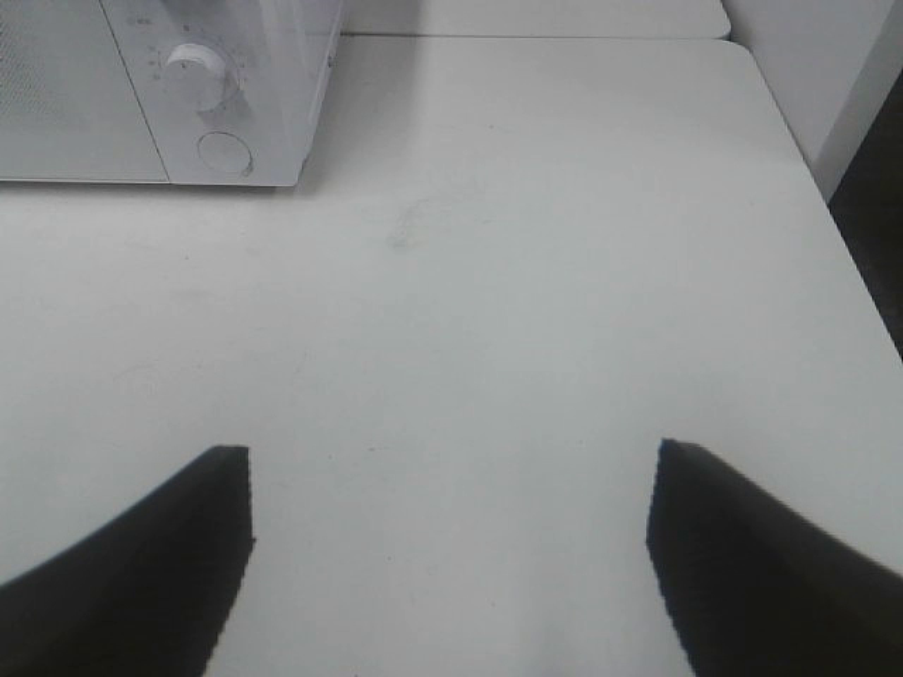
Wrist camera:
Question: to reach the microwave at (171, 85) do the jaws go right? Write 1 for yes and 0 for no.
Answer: 0

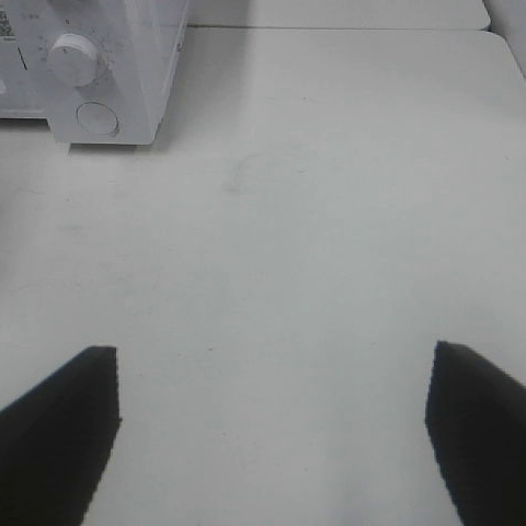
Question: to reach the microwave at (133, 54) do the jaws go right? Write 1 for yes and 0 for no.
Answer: 0

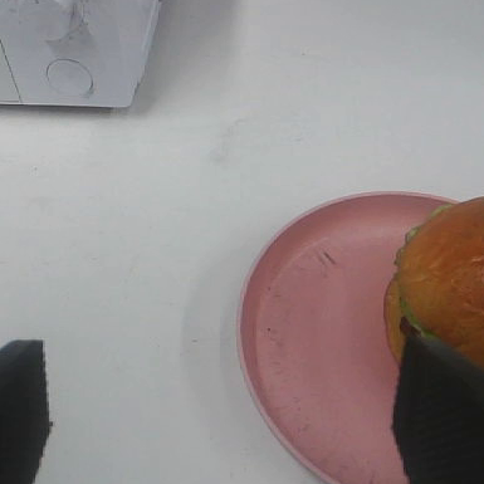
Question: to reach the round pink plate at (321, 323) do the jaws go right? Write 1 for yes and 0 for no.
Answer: 1

